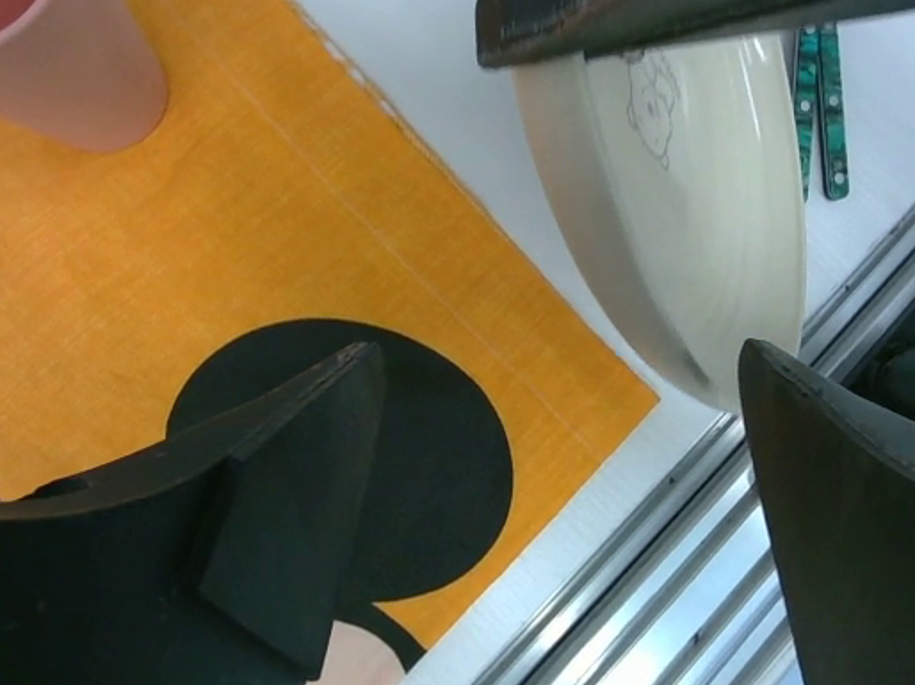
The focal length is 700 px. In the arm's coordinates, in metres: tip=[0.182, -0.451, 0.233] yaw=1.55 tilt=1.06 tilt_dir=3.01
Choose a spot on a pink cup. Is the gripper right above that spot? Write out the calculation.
Pink cup: pixel (68, 66)
Spot straight below the gripper: (483, 382)
Error right in the image ≈ -0.162 m
Error up in the image ≈ 0.112 m
Image right, in the arm's axes = (cos(yaw), sin(yaw)) = (cos(1.55), sin(1.55)) = (0.021, 1.000)
Image up, in the arm's axes = (-sin(yaw), cos(yaw)) = (-1.000, 0.021)
Move = error right × image right + error up × image up = -0.162 × (0.021, 1.000) + 0.112 × (-1.000, 0.021) = (-0.115, -0.160) m
Goal = tip + move = (0.182, -0.451) + (-0.115, -0.160) = (0.067, -0.611) m
Distance to move = √((-0.115)² + (-0.160)²) = 0.197 m
Lined up (within 0.02 m)? 0.197 ≥ 0.02, so no
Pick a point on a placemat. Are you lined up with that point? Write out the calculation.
Placemat: pixel (282, 200)
Spot straight below the gripper: (483, 382)
Error right in the image ≈ -0.104 m
Error up in the image ≈ 0.090 m
Image right, in the arm's axes = (cos(yaw), sin(yaw)) = (cos(1.55), sin(1.55)) = (0.021, 1.000)
Image up, in the arm's axes = (-sin(yaw), cos(yaw)) = (-1.000, 0.021)
Move = error right × image right + error up × image up = -0.104 × (0.021, 1.000) + 0.090 × (-1.000, 0.021) = (-0.092, -0.102) m
Goal = tip + move = (0.182, -0.451) + (-0.092, -0.102) = (0.090, -0.553) m
Distance to move = √((-0.092)² + (-0.102)²) = 0.137 m
Lined up (within 0.02 m)? 0.137 ≥ 0.02, so no
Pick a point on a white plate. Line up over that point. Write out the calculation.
White plate: pixel (664, 146)
Spot straight below the gripper: (483, 382)
Error right in the image ≈ 0.043 m
Error up in the image ≈ 0.070 m
Image right, in the arm's axes = (cos(yaw), sin(yaw)) = (cos(1.55), sin(1.55)) = (0.021, 1.000)
Image up, in the arm's axes = (-sin(yaw), cos(yaw)) = (-1.000, 0.021)
Move = error right × image right + error up × image up = 0.043 × (0.021, 1.000) + 0.070 × (-1.000, 0.021) = (-0.069, 0.044) m
Goal = tip + move = (0.182, -0.451) + (-0.069, 0.044) = (0.113, -0.407) m
Distance to move = √((-0.069)² + 0.044²) = 0.082 m
Lined up before moving (within 0.02 m)? 0.082 ≥ 0.02, so no
